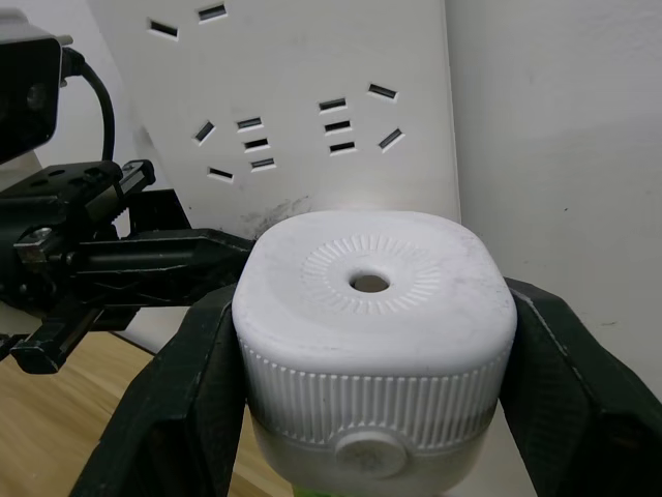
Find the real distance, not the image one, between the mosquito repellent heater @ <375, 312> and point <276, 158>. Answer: 5.9 centimetres
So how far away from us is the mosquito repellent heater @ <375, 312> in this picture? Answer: 7.3 centimetres
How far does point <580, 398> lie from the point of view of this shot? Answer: 6.0 centimetres
